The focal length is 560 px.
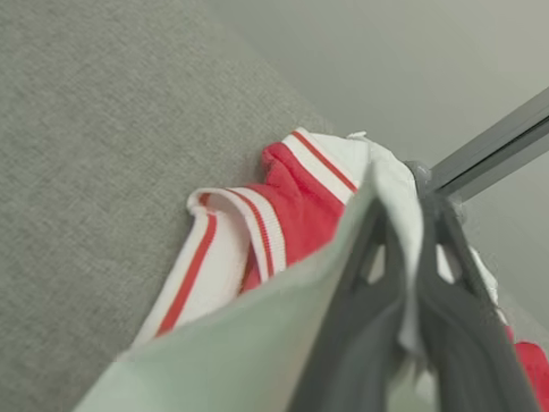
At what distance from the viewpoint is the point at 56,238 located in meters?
0.187

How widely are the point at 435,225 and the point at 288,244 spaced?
0.449ft

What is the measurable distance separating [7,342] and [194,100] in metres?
0.130

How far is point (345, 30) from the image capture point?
0.602 meters

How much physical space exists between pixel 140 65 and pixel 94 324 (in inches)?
4.64

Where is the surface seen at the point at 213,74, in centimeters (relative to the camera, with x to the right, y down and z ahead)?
(-2.8, -6.4, 28.2)

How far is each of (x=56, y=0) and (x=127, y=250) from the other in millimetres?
112

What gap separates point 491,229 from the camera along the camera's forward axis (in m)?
0.681

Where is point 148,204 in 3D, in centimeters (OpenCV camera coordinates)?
(-4.2, -0.1, 21.3)

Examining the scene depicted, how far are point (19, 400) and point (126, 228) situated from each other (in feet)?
0.203

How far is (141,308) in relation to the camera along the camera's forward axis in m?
0.191

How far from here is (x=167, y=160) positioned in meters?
0.231

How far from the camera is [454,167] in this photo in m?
0.647

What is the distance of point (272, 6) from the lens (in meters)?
0.619

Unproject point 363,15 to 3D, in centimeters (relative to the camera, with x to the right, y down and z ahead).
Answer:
(9.4, -20.6, 58.5)

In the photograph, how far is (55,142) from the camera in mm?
205

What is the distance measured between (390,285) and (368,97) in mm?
577

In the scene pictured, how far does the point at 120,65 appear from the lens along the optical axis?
24.5cm
